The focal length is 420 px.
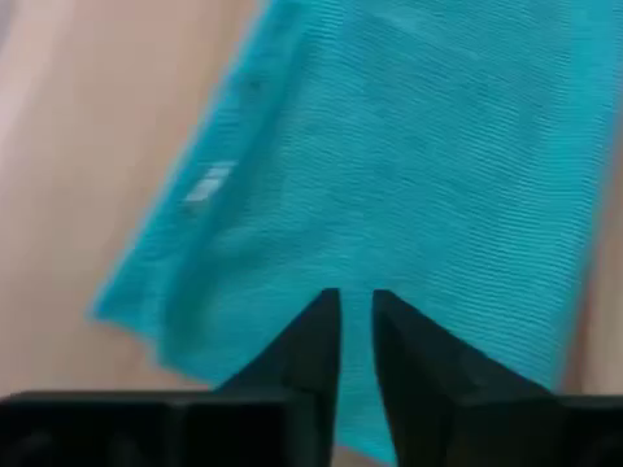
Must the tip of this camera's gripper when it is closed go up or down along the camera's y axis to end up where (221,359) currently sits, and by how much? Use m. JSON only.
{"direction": "down", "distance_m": 0.021}

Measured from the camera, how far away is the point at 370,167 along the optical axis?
15.5 centimetres

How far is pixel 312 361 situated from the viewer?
0.218 feet

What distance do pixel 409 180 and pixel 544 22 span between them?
0.315 ft

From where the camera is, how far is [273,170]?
153 millimetres

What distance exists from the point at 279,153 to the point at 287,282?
47 mm

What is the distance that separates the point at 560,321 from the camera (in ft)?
0.479

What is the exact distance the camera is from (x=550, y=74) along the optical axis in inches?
6.67

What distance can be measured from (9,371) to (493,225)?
0.169 meters

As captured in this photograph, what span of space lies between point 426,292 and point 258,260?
0.060m

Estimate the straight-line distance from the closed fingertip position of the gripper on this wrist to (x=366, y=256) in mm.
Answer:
41

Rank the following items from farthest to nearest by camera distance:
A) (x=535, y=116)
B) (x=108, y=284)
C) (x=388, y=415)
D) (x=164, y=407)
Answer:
(x=535, y=116)
(x=108, y=284)
(x=388, y=415)
(x=164, y=407)

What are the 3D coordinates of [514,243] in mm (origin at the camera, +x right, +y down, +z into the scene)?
(75, 4, 152)

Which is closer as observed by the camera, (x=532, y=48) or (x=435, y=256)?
(x=435, y=256)

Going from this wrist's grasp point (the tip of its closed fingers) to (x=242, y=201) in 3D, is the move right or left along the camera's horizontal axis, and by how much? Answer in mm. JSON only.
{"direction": "left", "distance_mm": 38}

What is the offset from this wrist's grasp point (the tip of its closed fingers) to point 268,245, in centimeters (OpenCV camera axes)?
(-2.9, -1.6, 3.7)

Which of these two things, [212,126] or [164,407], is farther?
[212,126]

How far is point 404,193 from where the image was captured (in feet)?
0.507

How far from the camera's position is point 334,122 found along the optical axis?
158 mm

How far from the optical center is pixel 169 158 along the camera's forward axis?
0.152 meters

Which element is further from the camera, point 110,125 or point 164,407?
point 110,125

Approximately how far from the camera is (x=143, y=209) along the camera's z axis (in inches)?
5.77

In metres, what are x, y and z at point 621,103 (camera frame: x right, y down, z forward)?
(0.130, -0.055, 0.171)

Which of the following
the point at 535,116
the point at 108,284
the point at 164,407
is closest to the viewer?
the point at 164,407

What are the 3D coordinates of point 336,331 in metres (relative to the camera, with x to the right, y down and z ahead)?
(0.005, 0.019, 0.080)

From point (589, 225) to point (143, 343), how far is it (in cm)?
16.6

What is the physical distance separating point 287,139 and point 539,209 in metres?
0.099
